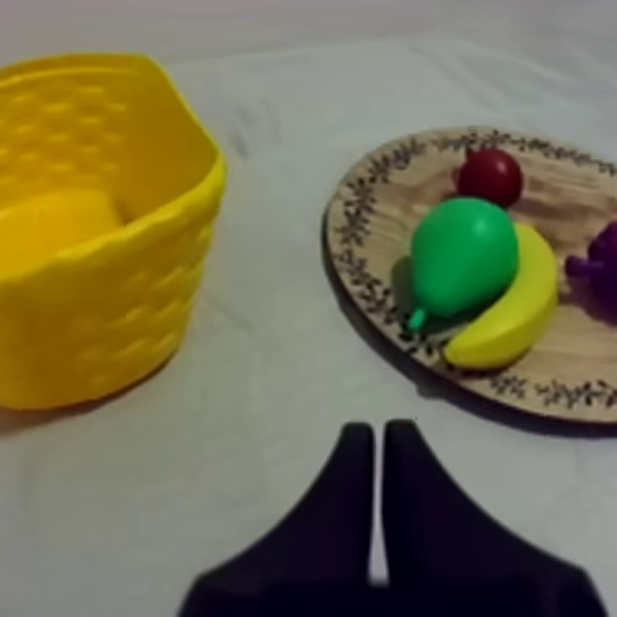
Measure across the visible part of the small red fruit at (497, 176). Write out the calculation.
True span ≈ 4.7 cm
Endpoints: (462, 167), (522, 183)
Span in pixels = √((522 - 462)² + (183 - 167)²) = 62 px
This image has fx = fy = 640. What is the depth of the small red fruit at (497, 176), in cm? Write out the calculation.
Distance = focal length · true span / span in pixels = 640 · 4.7 / 62 = 48.5 cm
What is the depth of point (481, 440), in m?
0.338
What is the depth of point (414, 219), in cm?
46.9
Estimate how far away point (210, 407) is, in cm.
33.4
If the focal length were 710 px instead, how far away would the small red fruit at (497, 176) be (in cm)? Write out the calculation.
Distance = focal length · true span / span in pixels = 710 · 4.7 / 62 = 53.8 cm
